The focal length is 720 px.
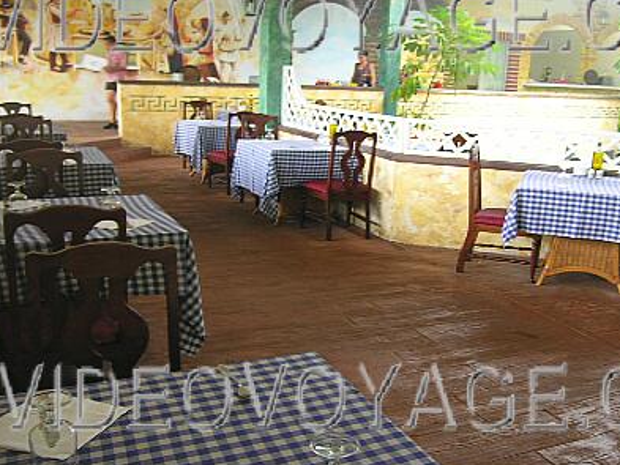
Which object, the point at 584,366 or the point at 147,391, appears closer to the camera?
the point at 147,391

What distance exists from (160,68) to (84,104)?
1392 mm

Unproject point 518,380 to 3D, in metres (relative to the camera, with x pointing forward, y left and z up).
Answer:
(3.65, -1.07, -0.76)

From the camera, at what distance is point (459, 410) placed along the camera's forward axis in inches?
131

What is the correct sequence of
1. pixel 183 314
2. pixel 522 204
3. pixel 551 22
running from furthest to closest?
pixel 551 22
pixel 522 204
pixel 183 314

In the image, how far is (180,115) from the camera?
1141 centimetres

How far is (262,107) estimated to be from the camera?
30.6 ft

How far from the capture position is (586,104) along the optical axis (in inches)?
563

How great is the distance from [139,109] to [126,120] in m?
0.26

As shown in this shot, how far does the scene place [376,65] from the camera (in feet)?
45.8

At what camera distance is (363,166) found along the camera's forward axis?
6.73m

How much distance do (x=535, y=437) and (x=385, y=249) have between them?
3245 millimetres

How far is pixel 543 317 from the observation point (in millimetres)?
4587

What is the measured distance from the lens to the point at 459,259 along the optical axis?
5.57 metres

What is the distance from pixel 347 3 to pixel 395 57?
205 centimetres

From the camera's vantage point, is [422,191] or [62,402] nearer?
[62,402]

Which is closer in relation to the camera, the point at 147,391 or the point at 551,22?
the point at 147,391

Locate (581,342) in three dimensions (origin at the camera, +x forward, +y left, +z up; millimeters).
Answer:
(4184, -1606, -654)

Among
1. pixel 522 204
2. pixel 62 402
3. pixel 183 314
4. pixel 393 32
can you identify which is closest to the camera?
pixel 62 402

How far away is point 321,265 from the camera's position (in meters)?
5.68

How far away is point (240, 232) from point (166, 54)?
6.91 m

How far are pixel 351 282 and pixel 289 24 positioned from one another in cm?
501

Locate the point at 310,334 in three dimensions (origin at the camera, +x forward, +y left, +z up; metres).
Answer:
(4.20, 0.00, -0.59)
